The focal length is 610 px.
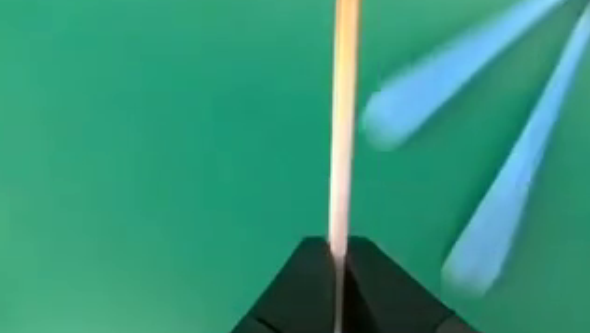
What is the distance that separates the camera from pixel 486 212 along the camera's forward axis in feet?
0.75

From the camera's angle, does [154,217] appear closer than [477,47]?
No

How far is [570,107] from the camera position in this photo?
21.5 cm

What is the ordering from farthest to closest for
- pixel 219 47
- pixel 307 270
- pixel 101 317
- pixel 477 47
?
1. pixel 101 317
2. pixel 219 47
3. pixel 477 47
4. pixel 307 270

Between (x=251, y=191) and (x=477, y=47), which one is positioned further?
(x=251, y=191)

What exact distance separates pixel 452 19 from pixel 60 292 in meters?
0.22

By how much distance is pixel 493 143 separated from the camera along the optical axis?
0.738 ft

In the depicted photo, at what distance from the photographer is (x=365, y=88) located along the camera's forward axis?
23.4 centimetres

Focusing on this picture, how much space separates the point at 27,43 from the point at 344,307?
0.775ft

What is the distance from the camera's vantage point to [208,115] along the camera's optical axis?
253 mm

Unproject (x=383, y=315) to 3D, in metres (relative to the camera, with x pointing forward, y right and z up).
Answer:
(0.075, 0.011, -0.018)

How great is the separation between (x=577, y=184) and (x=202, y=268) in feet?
0.51

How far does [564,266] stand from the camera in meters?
0.23

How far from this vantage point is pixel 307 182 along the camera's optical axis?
247 mm

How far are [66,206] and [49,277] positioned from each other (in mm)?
39

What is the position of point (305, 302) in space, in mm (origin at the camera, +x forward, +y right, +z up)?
(78, 1, -17)

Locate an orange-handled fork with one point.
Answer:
(350,47)

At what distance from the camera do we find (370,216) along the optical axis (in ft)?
0.80
